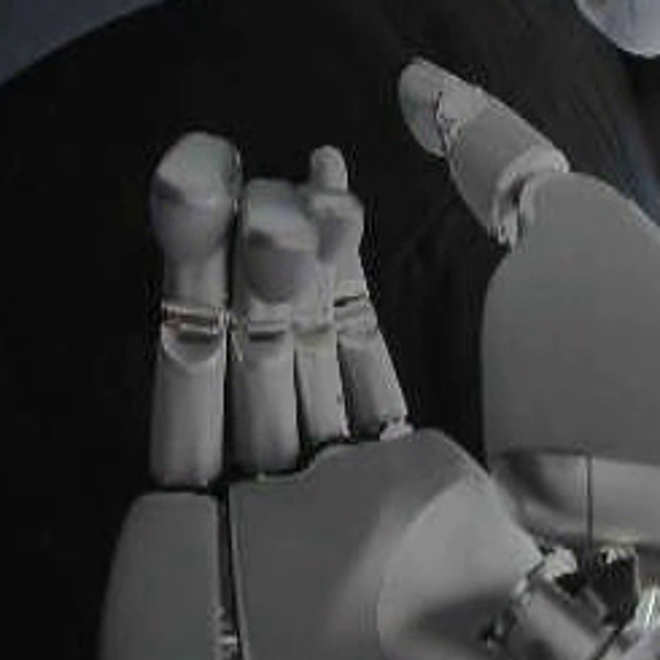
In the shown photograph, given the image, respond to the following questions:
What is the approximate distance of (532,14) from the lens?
1131mm

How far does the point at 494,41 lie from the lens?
1021mm

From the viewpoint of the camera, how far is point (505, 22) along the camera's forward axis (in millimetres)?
1048

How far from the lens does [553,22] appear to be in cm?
122.0

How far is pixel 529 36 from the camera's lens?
1.125m

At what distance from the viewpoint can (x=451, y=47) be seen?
3.054 ft

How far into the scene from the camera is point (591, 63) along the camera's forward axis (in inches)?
56.60
